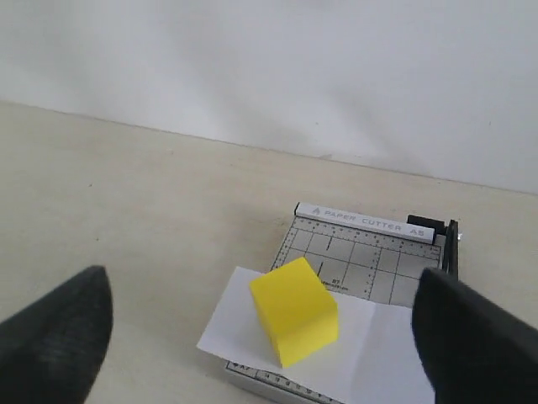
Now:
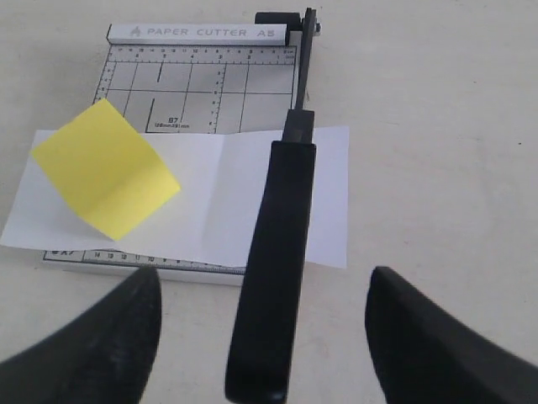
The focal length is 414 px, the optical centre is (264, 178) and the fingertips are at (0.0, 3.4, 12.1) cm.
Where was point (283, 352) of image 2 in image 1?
out of view
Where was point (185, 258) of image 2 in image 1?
[337, 398]
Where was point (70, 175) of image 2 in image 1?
[276, 306]
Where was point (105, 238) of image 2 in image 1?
[275, 363]
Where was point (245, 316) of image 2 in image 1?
out of view
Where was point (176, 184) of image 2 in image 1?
[336, 334]
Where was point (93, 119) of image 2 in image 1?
[295, 270]
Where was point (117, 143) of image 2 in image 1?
[310, 291]
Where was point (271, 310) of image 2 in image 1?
out of view
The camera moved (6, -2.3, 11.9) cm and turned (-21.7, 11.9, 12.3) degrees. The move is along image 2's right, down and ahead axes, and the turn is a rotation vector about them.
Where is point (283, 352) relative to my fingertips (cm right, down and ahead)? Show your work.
In image 1: out of view, so can't triangulate
Depth by eye ≈ 11.3 cm
Right of the camera = (x − centre x) × depth / focal length = (283 − 264) × 11.3 / 414 = 0.5 cm
Down from the camera = (y − centre y) × depth / focal length = (352 − 178) × 11.3 / 414 = 4.7 cm
Offset = (right, down, depth) − fingertips = (0.5, 4.7, 11.3) − (0.0, 3.4, 12.1) = (0.5, 1.3, -0.8) cm
If I closed now, would that point be between the fingertips? yes
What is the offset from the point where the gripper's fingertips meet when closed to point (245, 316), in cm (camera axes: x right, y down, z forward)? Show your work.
In image 1: out of view, so can't triangulate
Depth by eye ≈ 12.1 cm
Right of the camera = (x − centre x) × depth / focal length = (245 − 264) × 12.1 / 414 = -0.6 cm
Down from the camera = (y − centre y) × depth / focal length = (316 − 178) × 12.1 / 414 = 4.0 cm
Offset = (right, down, depth) − fingertips = (-0.6, 4.0, 12.1) − (0.0, 3.4, 12.1) = (-0.6, 0.6, 0.0) cm
If I closed now, would that point be between the fingertips? yes
